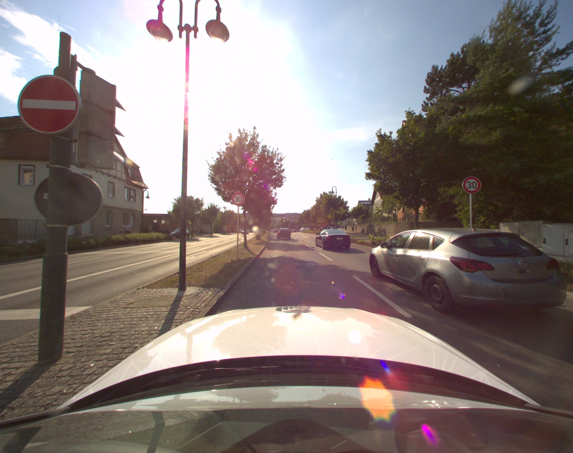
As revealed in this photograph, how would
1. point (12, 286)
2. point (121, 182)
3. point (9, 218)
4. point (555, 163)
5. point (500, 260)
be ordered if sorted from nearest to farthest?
point (500, 260), point (12, 286), point (555, 163), point (9, 218), point (121, 182)

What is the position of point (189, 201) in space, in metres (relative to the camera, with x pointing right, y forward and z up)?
(-16.78, 35.75, 3.85)

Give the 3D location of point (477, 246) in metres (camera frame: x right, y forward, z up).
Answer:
(2.88, 3.30, -0.33)

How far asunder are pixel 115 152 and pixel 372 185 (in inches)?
490

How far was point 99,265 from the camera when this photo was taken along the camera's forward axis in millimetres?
9363

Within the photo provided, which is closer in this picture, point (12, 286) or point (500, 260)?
point (500, 260)

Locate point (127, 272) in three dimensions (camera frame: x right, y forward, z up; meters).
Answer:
(-5.68, 7.47, -1.62)

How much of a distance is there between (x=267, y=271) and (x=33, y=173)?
21.8 m

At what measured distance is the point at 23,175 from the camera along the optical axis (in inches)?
646

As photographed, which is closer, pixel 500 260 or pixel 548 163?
pixel 500 260

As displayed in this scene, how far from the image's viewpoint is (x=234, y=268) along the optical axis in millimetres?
7470

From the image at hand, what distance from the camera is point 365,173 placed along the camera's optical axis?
12.3m

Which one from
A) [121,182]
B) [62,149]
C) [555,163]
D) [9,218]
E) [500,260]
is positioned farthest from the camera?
[121,182]

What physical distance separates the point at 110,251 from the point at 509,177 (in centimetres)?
2376

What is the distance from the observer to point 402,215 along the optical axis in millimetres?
29920

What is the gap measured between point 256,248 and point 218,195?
419 cm

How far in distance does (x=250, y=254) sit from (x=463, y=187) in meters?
9.41

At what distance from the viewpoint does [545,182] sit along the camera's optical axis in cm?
778

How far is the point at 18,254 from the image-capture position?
11586 millimetres

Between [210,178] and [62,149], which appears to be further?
[210,178]

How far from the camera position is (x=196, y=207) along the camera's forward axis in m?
36.3

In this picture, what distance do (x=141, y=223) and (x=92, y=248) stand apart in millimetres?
12676

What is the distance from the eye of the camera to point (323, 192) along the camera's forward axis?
151ft
